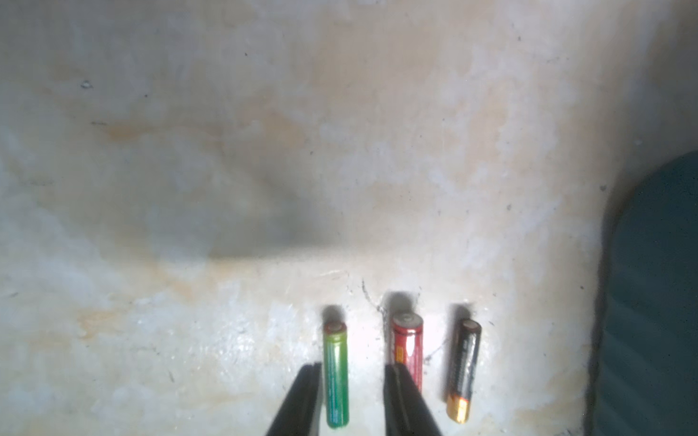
Input: Give the 3D distance separating the worktop at pixel (164, 149) and point (399, 326). Measure in inches.
Output: 4.4 inches
Input: So how far is the green battery at pixel (336, 376) from the red battery at pixel (408, 339), in inches?
Output: 1.3 inches
Input: Report the depth value at the red battery at pixel (408, 339). Measure in inches.
Output: 5.1 inches
Input: what depth is the green battery at pixel (336, 376) at
Measure in inches.
Output: 5.4 inches
Input: Please report the distance between the lens and the worktop at pixel (164, 149). Measure in inches.
Output: 4.7 inches
Input: Distance, point (637, 261) to point (387, 152), in inches?
Output: 4.2 inches
Input: From point (685, 421), how far is point (389, 330), in inches?
Output: 4.1 inches
